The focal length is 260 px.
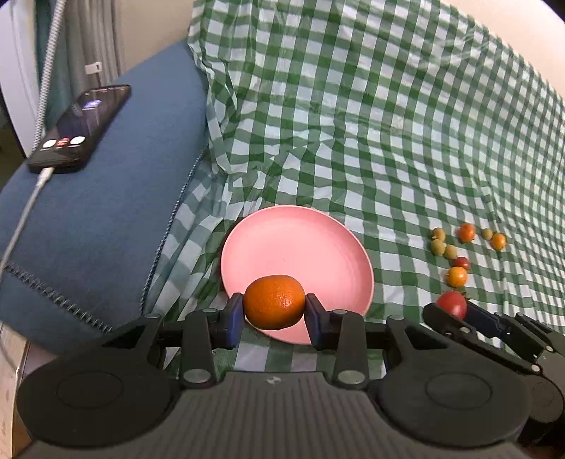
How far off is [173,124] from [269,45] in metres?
0.34

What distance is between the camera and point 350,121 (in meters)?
0.56

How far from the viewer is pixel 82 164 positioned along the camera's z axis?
0.18m

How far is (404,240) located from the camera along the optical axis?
0.41 meters

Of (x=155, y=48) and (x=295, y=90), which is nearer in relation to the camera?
(x=295, y=90)

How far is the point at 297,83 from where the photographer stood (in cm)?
51.5

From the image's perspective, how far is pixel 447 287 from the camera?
368 millimetres

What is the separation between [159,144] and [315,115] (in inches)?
15.36

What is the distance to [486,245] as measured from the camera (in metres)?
0.45

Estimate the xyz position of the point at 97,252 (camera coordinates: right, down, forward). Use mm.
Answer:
(-144, 14, 178)

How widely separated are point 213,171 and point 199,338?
0.35 metres

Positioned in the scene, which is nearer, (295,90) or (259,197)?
(259,197)

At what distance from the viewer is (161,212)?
0.28 m

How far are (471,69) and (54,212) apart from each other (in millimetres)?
879

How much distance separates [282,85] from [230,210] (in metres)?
0.34

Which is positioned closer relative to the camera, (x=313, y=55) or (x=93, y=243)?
(x=93, y=243)

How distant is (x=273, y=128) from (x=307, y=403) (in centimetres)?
52.9

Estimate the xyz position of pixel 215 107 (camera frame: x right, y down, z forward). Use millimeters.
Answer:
(-102, -217, 399)

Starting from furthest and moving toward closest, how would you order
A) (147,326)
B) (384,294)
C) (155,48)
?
(155,48), (384,294), (147,326)

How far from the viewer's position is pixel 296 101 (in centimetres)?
52.9

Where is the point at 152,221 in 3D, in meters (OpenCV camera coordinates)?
(-0.133, -0.015, 0.261)

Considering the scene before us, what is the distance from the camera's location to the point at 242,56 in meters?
0.45

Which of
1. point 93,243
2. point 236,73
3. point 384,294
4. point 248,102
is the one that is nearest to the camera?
point 93,243
